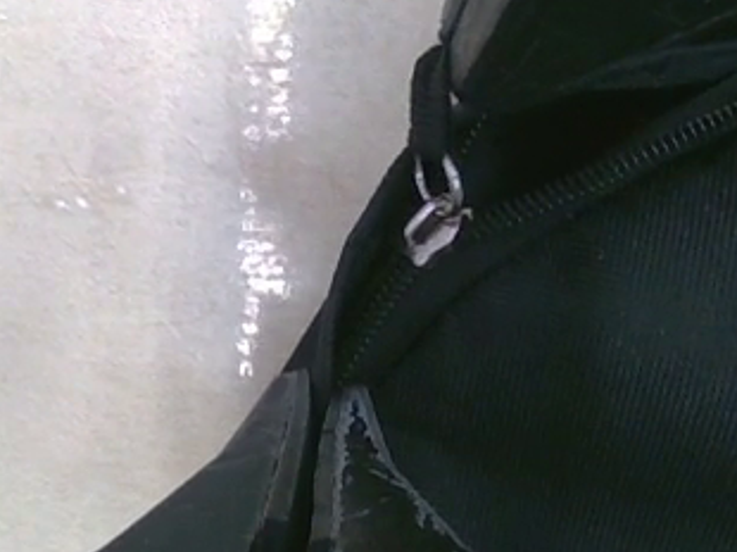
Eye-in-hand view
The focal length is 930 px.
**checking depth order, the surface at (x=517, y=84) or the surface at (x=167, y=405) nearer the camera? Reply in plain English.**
The surface at (x=517, y=84) is nearer.

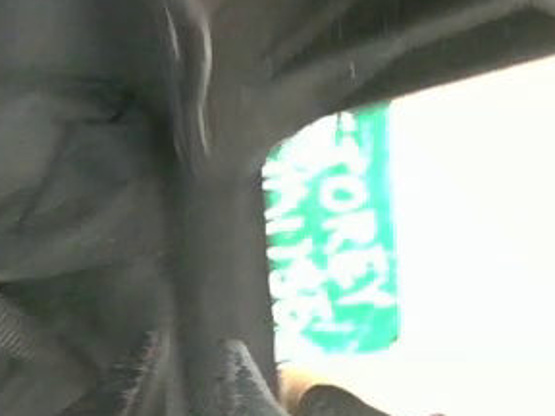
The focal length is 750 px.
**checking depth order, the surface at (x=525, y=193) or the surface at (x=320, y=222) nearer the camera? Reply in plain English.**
The surface at (x=320, y=222) is nearer.

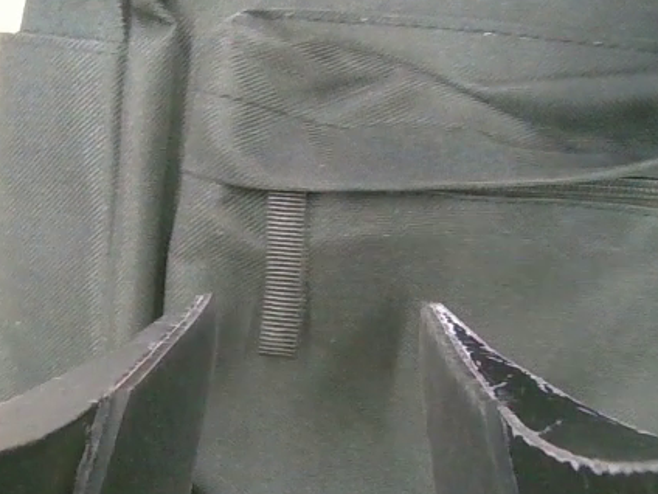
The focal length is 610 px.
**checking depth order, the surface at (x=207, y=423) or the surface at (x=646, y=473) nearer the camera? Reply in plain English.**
The surface at (x=646, y=473) is nearer.

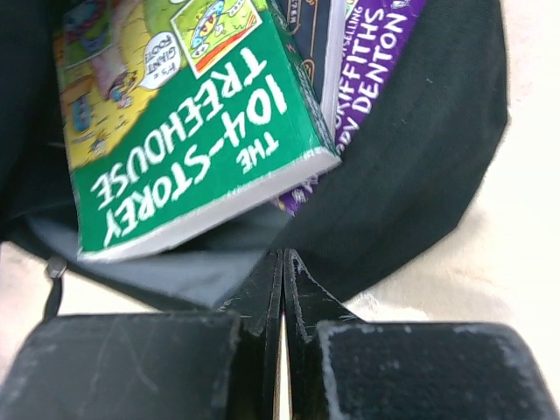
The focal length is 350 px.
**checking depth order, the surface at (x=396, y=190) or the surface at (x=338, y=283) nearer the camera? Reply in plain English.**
The surface at (x=396, y=190) is nearer.

